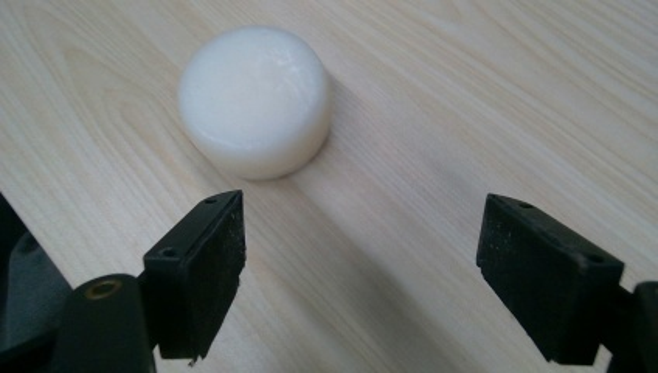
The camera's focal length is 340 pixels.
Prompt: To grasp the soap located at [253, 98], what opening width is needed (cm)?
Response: Approximately 6.7 centimetres.

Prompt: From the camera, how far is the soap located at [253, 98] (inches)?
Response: Approximately 5.4 inches.

